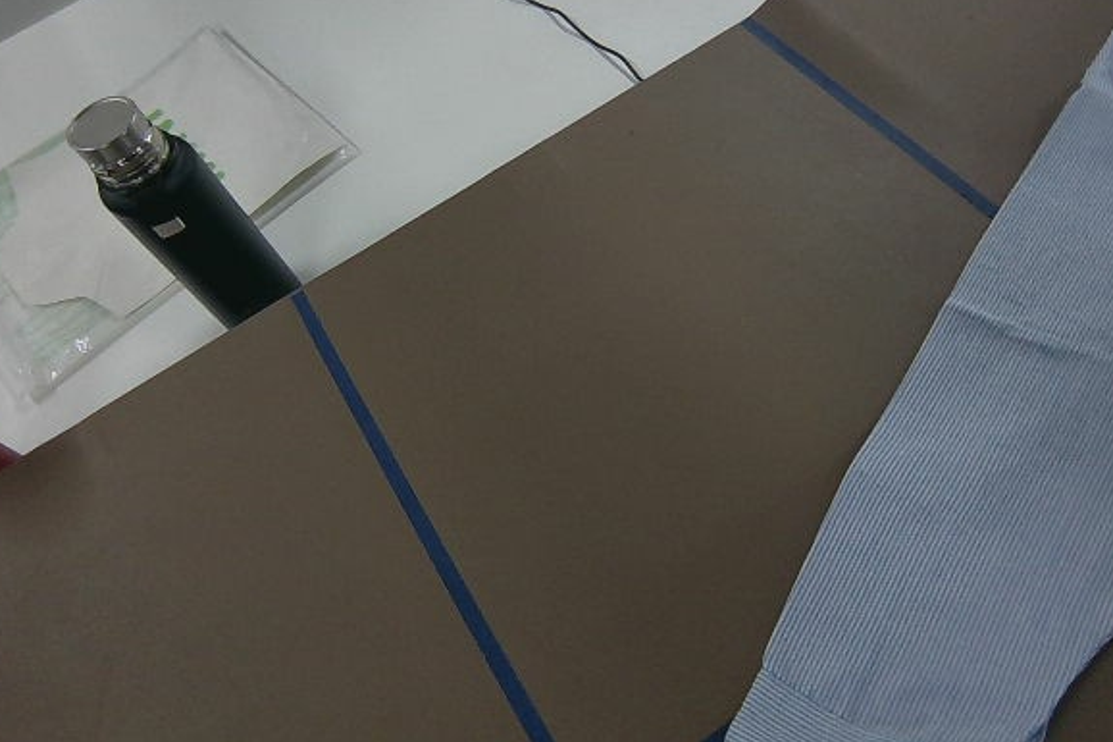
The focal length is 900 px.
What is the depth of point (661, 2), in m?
0.886
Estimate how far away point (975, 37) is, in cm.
64.8
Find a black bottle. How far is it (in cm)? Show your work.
Position in the image: (156, 185)
Edges: (144, 245), (214, 175)
Span in pixels = sqrt((214 - 144)**2 + (245 - 175)**2) = 99 px
Actual span ~ 6.7 cm
Depth = focal length * actual span / span in pixels = 900 * 6.7 / 99 = 60.9 cm
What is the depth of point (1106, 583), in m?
0.445
